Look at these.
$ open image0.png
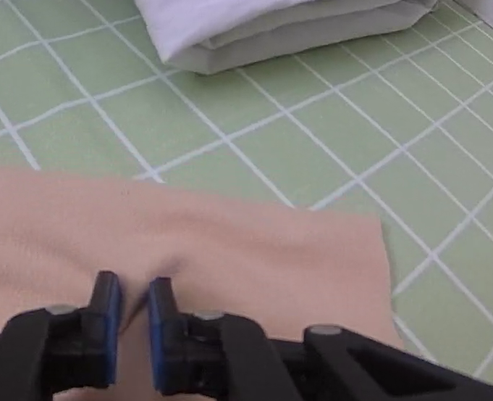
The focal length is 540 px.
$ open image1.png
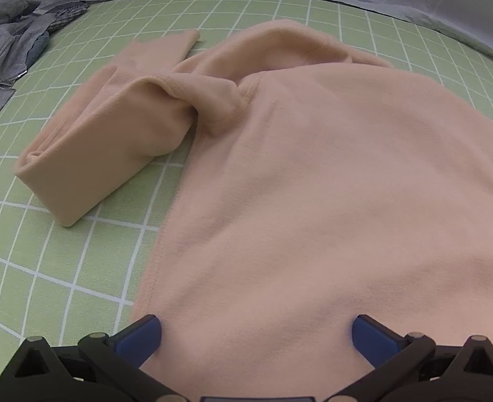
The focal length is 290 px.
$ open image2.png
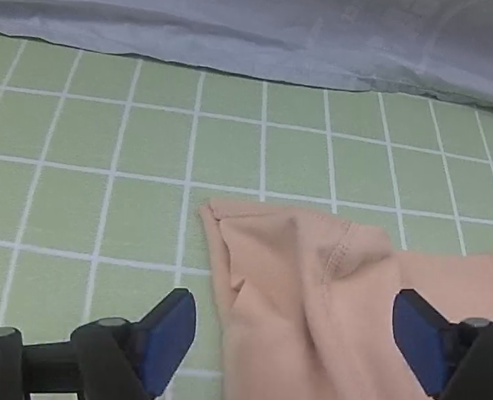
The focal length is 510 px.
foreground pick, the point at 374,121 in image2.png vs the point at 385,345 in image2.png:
The point at 385,345 in image2.png
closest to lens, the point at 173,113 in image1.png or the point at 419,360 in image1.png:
The point at 419,360 in image1.png
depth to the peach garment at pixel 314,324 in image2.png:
20.6 cm
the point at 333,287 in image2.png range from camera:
21.5 cm
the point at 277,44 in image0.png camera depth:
26.9 cm
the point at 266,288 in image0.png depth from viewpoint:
17.0 cm
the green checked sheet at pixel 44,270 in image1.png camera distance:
16.5 cm
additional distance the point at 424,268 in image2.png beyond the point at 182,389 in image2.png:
5.3 cm
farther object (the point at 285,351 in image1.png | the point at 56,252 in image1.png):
The point at 56,252 in image1.png
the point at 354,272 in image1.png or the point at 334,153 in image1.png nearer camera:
The point at 354,272 in image1.png
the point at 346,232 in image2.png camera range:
23.6 cm
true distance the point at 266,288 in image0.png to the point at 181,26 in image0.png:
11.6 cm
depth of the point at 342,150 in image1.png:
18.3 cm
